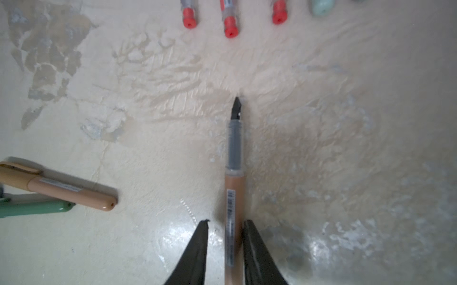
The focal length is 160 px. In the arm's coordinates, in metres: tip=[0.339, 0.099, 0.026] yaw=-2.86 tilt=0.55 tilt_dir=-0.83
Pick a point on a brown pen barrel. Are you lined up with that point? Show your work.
Brown pen barrel: pixel (234, 181)
Spot straight below the gripper: (224, 232)
Gap right in the image ≈ 0.007 m
Gap up in the image ≈ 0.029 m
Image right, in the arm's axes = (cos(yaw), sin(yaw)) = (cos(-2.86), sin(-2.86)) = (-0.961, -0.278)
Image up, in the arm's axes = (-sin(yaw), cos(yaw)) = (0.278, -0.961)
Move = gap right · image right + gap up · image up = 0.007 · (-0.961, -0.278) + 0.029 · (0.278, -0.961) = (0.001, -0.030) m
New position = tip + move = (0.339, 0.099) + (0.001, -0.030) = (0.340, 0.069) m
Length of the move = √(0.001² + (-0.030)²) = 0.030 m
Lined up (within 0.02 m)? 0.030 ≥ 0.02, so no
